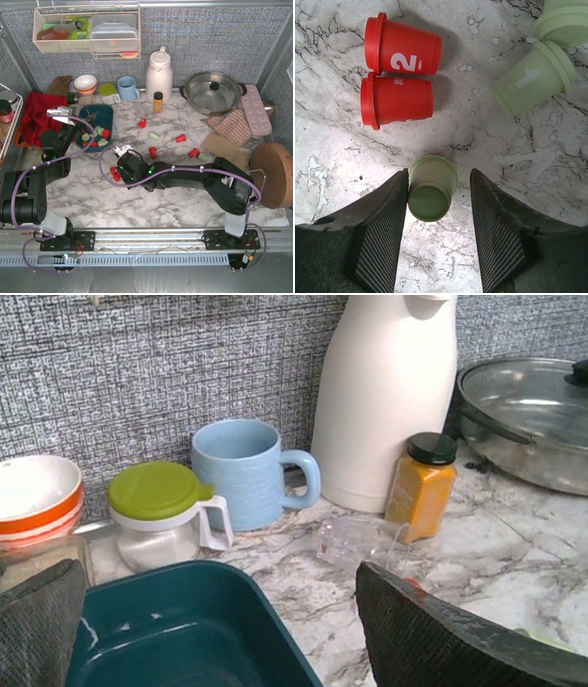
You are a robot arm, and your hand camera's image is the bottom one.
lateral correction for the bowl at 19,496 - left
remaining end effector advance to the bowl at 19,496 - 0.24 metres
